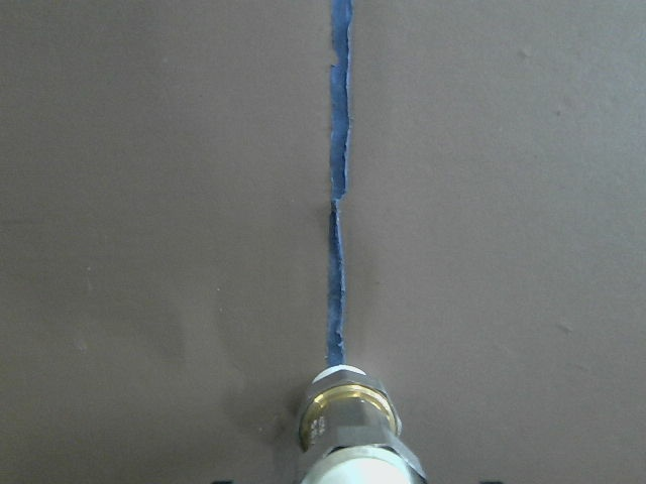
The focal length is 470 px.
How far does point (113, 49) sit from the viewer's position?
0.197 metres

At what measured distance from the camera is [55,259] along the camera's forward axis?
0.205 meters

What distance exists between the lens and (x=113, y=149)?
7.93 inches

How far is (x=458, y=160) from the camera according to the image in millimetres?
209

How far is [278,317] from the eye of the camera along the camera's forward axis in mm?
213

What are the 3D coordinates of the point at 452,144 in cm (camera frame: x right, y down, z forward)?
(5.7, -4.4, 20.8)

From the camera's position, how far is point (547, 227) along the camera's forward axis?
8.43 inches

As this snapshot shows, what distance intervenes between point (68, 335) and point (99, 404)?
3.5cm

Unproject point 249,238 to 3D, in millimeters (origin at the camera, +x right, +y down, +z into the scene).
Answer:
(-33, -3, 208)

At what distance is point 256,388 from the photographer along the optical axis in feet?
0.708

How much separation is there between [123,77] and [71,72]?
0.022 m

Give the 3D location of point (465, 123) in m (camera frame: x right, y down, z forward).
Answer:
(0.063, -0.054, 0.207)

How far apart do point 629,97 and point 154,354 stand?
9.54 inches

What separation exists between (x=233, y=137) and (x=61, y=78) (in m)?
0.076

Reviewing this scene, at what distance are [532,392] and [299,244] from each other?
131 millimetres

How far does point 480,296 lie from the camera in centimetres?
21.6

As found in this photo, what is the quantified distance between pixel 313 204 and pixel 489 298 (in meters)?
0.092

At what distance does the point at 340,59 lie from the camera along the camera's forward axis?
0.662 feet
